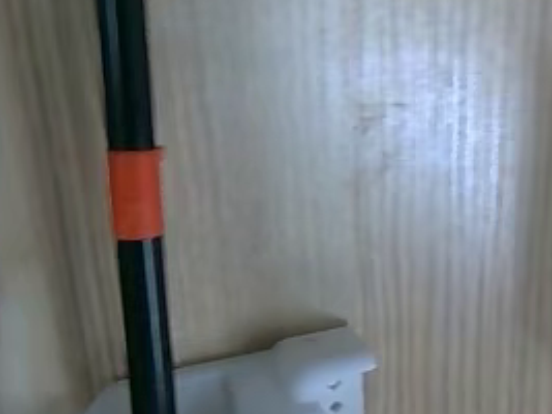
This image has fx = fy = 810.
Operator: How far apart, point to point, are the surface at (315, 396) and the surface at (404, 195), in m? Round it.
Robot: 0.06m.
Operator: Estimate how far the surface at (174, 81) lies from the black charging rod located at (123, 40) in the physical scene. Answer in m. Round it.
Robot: 0.03m.
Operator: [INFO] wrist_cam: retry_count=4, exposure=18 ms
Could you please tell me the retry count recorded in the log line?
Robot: 4 retries
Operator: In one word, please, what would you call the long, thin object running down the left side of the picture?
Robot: Rod
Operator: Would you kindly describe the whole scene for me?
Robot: A dark, glossy rod with an orange band around it runs down the left side of the view. Behind it is a pale surface with a streaky wood grain and a bright patch of reflected light at the upper right. A whitish, plastic-looking part with small holes in it sits along the bottom edge.
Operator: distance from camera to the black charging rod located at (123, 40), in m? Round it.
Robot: 0.19m.
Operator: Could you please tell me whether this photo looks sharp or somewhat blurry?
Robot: Somewhat blurry
